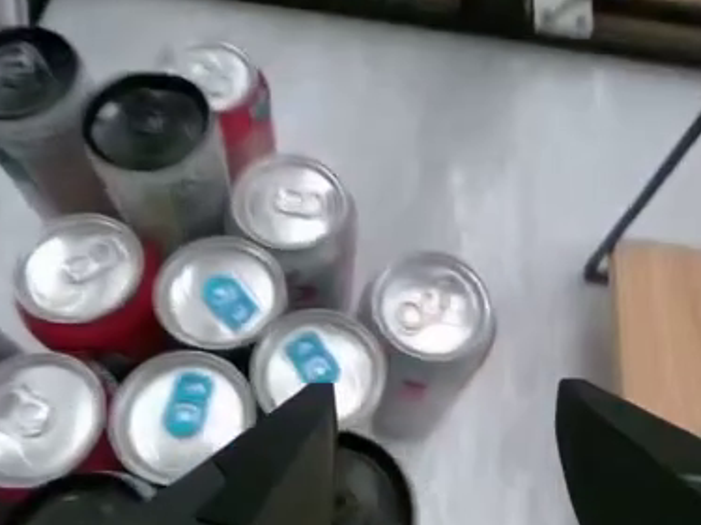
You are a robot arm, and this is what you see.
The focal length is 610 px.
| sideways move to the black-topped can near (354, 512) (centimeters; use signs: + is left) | +2 |
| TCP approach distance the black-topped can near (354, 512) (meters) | 0.08 |
